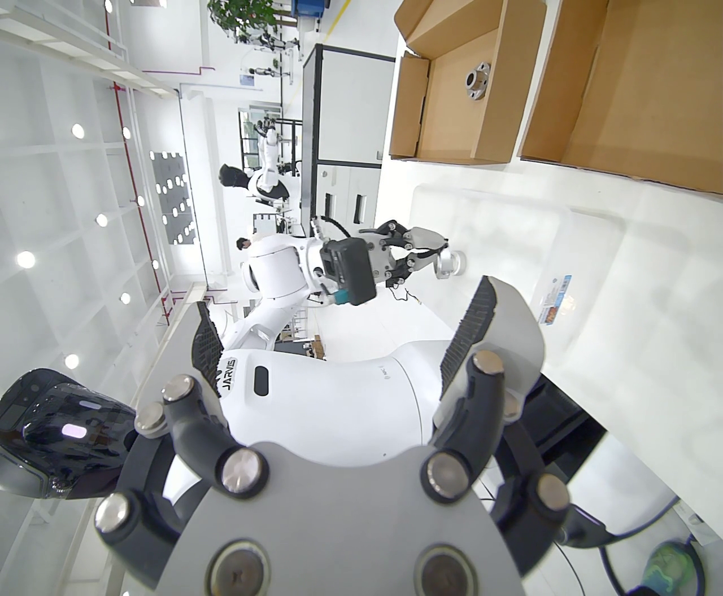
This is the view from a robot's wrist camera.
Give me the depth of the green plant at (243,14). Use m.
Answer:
3.088 m.
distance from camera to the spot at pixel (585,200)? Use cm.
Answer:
I'd estimate 29.9 cm.
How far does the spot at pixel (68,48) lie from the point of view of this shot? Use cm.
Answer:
It's 292.9 cm away.
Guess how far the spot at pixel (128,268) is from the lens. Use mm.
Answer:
Estimated at 4833 mm.
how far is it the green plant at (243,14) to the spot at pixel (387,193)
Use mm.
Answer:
Roughly 4038 mm.
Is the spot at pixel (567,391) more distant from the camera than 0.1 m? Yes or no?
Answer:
Yes.
